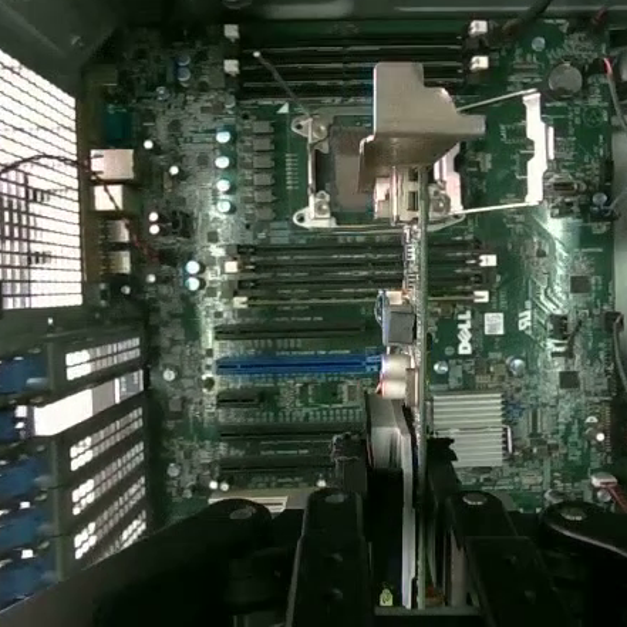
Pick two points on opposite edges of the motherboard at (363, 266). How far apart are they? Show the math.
True size ≈ 29.2 cm
Edge pixels: (128, 273), (611, 260)
Size in the image = √((611 - 128)² + (273 - 260)²) = 483 px
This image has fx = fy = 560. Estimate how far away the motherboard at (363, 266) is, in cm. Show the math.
Depth = focal length · true size / size in the image = 560 · 29.2 / 483 = 33.9 cm
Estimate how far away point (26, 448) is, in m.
0.229
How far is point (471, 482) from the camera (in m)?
0.340
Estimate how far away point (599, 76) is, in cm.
33.9
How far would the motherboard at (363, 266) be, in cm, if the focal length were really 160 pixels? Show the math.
Depth = focal length · true size / size in the image = 160 · 29.2 / 483 = 9.7 cm
